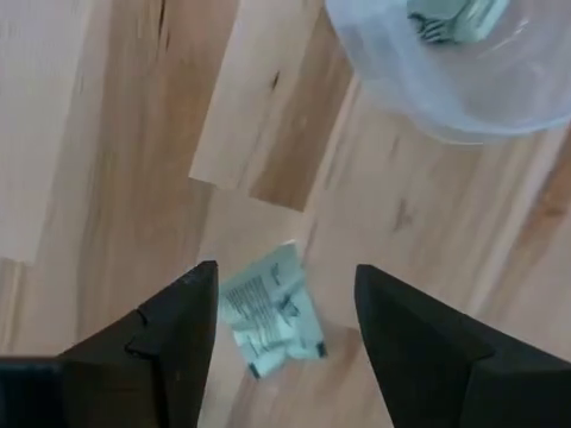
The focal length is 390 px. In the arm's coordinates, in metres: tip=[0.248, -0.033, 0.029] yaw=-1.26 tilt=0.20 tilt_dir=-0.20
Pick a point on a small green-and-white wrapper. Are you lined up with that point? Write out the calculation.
Small green-and-white wrapper: at (267, 309)
Going straight down, the gripper lands at: (273, 247)
Offset right in the picture: about -0.002 m
Offset up in the picture: about -0.027 m
Picture right, in the arm's axes = (cos(yaw), sin(yaw)) = (cos(-1.26), sin(-1.26)) = (0.306, -0.952)
Picture up, in the arm's axes = (-sin(yaw), cos(yaw)) = (0.952, 0.306)
Move = offset right * picture right + offset up * picture up = -0.002 * (0.306, -0.952) + (-0.027) * (0.952, 0.306) = (-0.026, -0.006) m
New position = tip + move = (0.248, -0.033) + (-0.026, -0.006) = (0.222, -0.039) m
Length of the move = sqrt((-0.026)^2 + (-0.006)^2) = 0.027 m
Lined up (within 0.02 m)? 0.027 >= 0.02, so no
